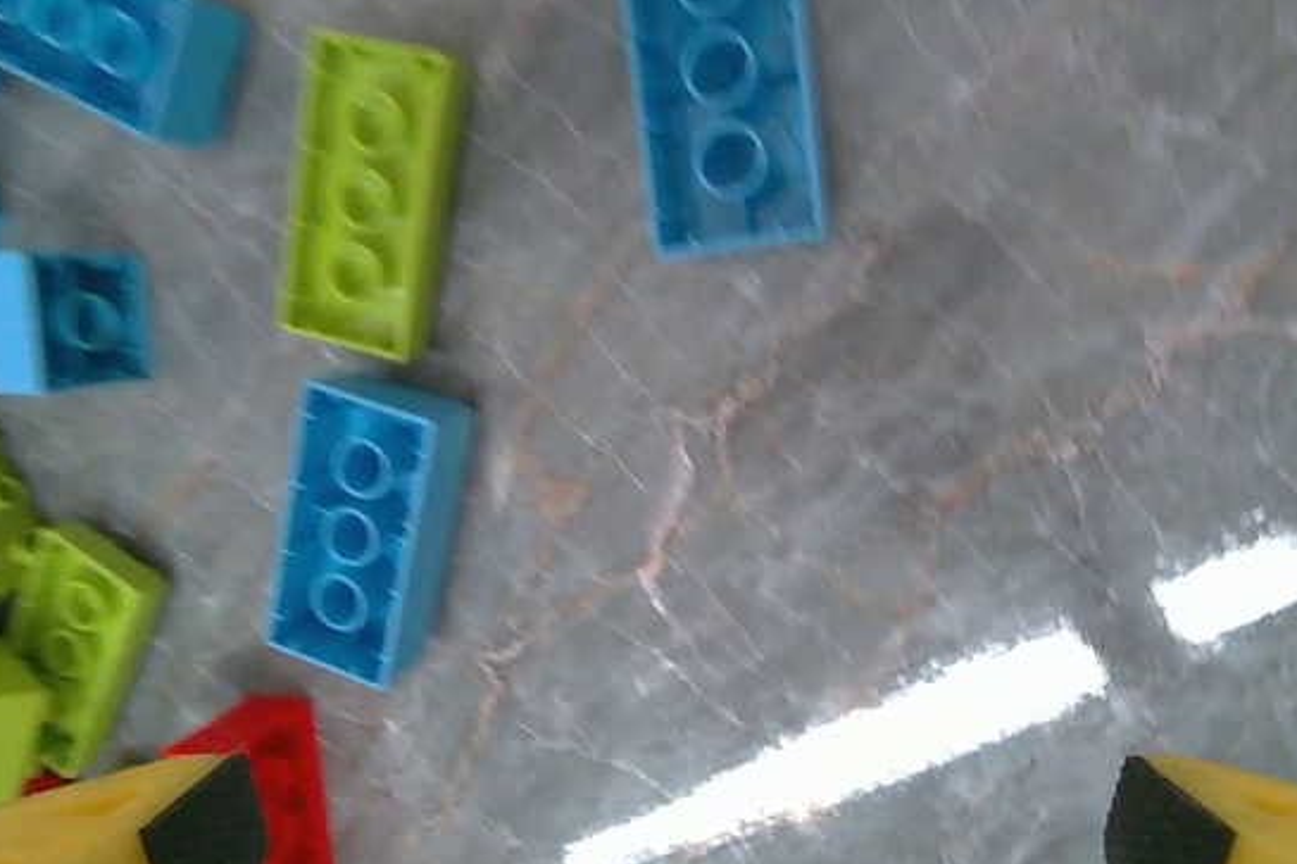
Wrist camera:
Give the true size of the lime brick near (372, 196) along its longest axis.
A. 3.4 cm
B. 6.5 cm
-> B
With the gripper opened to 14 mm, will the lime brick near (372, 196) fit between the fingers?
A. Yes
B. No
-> B
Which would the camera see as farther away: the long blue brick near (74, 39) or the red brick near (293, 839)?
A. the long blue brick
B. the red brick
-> B
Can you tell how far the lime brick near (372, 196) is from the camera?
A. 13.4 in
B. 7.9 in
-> B
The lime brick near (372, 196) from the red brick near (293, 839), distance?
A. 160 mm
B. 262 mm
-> A
